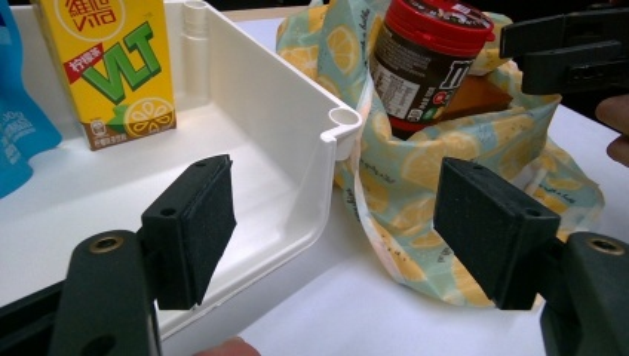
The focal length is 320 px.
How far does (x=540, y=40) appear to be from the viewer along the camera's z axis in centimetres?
23.1

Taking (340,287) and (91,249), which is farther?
(340,287)

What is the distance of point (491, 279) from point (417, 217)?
139mm

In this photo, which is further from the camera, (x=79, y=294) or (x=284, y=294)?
(x=284, y=294)

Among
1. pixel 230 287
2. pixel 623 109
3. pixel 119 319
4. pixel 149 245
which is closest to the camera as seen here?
pixel 119 319

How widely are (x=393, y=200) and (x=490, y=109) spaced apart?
15.2 cm

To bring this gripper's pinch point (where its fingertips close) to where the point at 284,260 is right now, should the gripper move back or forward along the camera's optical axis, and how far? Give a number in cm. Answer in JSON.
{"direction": "forward", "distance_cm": 6.2}

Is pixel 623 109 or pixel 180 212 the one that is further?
pixel 623 109

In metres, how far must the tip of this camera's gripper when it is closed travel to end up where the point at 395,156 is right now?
0.08

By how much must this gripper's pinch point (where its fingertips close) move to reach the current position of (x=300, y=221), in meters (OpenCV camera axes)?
(-0.018, 0.020, 0.082)

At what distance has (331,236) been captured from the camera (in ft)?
0.71

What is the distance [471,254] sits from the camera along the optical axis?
0.09m

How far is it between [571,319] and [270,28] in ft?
1.56

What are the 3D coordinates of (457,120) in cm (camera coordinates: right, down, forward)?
(10.5, -4.1, 23.1)

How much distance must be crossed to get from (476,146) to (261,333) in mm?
161

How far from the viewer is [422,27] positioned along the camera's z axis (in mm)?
183

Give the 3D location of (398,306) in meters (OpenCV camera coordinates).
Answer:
(0.051, 0.077, 0.190)

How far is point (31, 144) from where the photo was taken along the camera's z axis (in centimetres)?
21.1

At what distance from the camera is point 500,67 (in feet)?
1.02

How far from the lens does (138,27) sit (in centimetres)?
19.9

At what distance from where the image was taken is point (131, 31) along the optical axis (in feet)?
0.65

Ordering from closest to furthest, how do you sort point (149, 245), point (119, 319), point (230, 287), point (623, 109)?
point (119, 319)
point (149, 245)
point (230, 287)
point (623, 109)

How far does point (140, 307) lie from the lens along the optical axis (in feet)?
0.17

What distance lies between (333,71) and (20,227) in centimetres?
20.0

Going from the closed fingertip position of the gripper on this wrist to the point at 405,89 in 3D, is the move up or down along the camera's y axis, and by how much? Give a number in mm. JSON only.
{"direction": "up", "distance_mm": 63}

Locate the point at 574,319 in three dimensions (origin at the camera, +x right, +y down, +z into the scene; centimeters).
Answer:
(5.2, 2.8, 6.3)

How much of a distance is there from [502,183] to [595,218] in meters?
0.24
